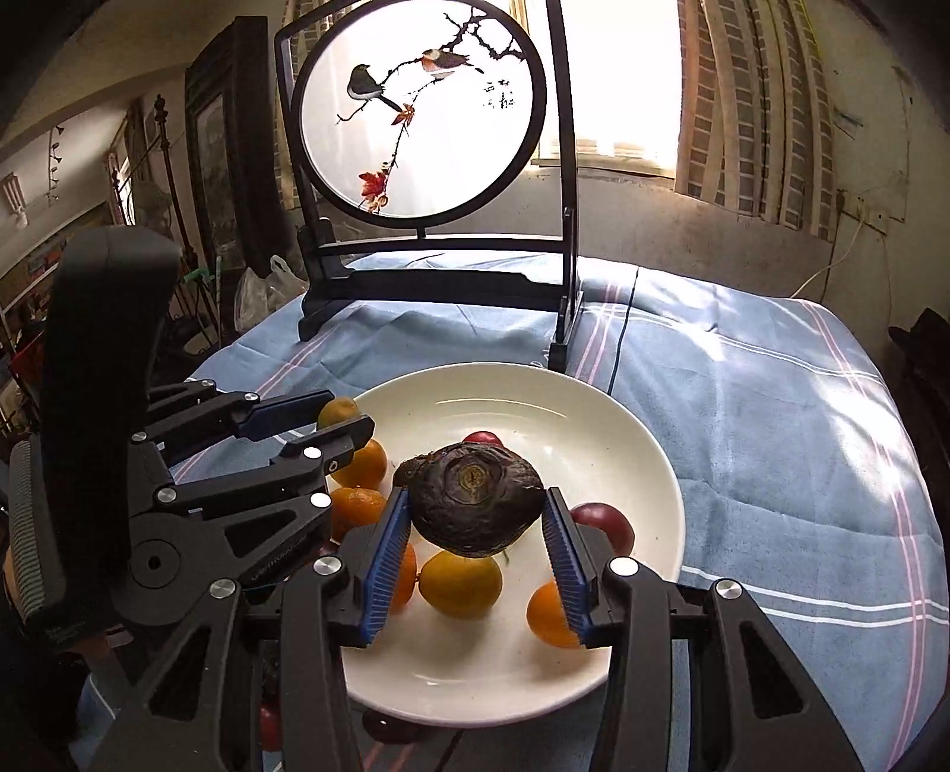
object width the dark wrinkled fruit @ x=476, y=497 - 41 millimetres
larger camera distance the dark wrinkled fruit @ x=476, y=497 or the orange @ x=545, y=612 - the orange
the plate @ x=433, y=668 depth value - 150 millimetres
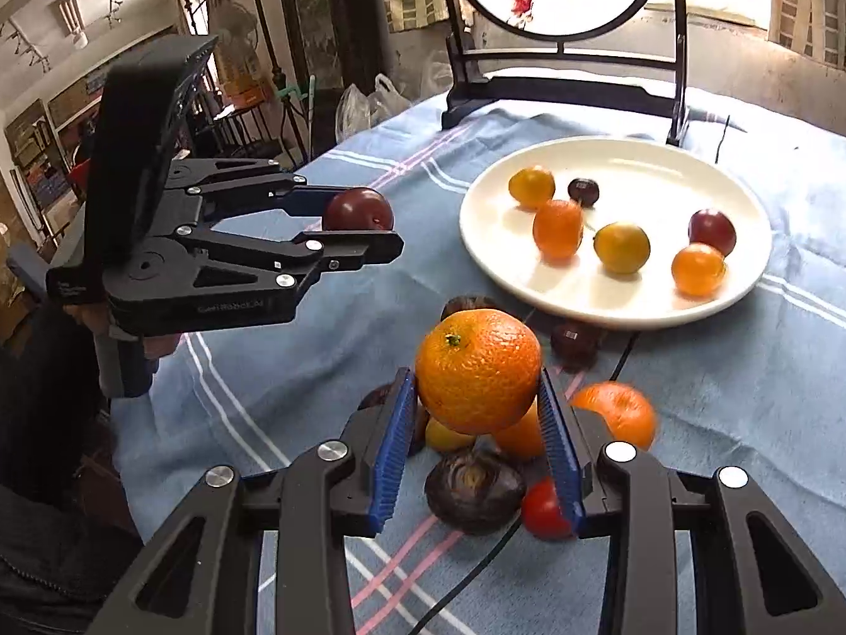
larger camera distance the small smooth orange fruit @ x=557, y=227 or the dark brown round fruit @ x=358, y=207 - the small smooth orange fruit
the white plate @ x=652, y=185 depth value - 346 millimetres
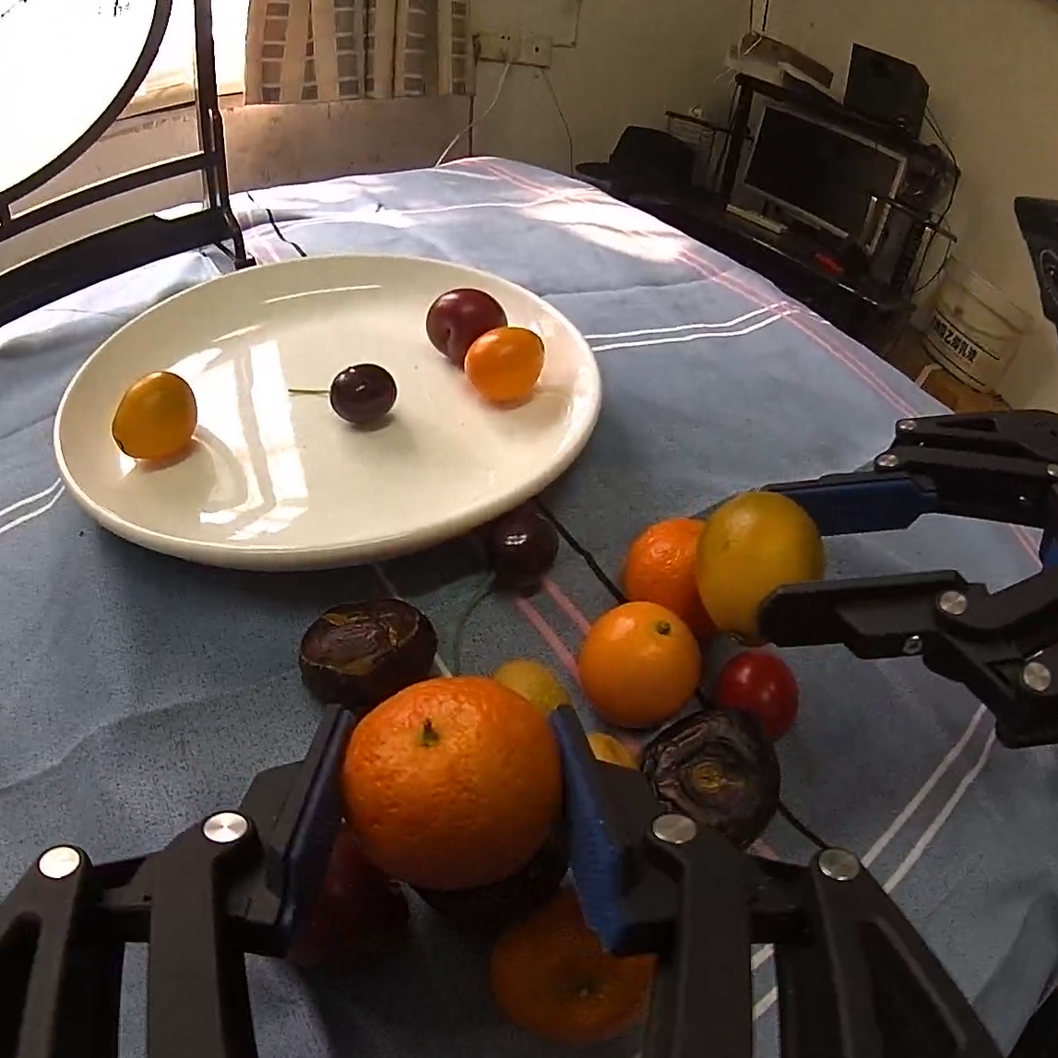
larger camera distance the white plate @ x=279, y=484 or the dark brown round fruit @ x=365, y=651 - the white plate
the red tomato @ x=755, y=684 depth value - 153 millimetres
